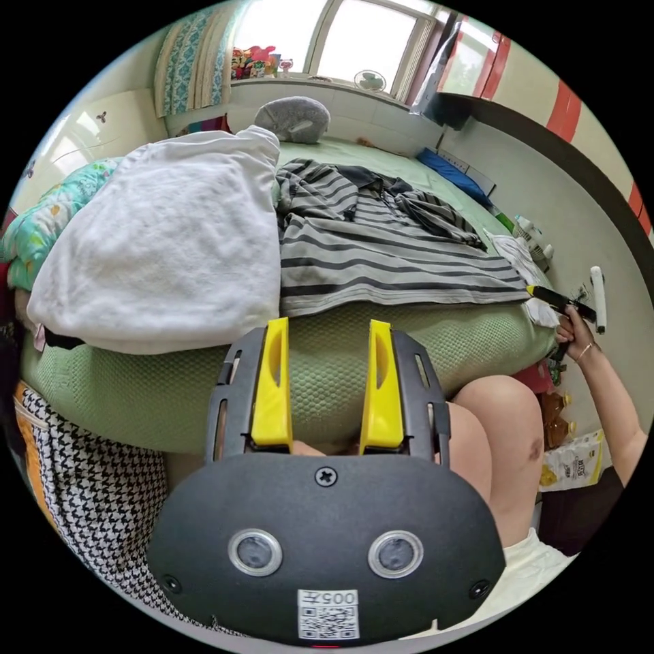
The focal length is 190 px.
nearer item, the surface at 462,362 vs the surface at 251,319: the surface at 251,319
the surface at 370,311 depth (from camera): 22.2cm
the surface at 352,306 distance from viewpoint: 21.8cm
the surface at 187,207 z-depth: 12.5cm
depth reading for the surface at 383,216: 35.2cm
